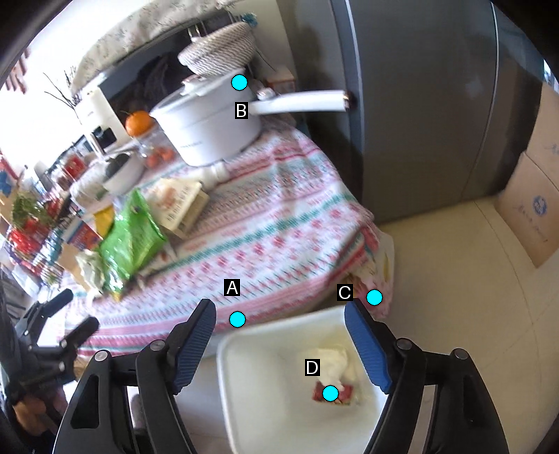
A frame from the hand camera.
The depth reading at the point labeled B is 33.8 cm.
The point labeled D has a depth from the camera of 34.6 cm.
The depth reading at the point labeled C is 33.4 cm.
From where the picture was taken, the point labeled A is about 25.4 cm away.
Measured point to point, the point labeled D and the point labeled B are 64.8 cm apart.
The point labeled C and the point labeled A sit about 22.6 cm from each other.
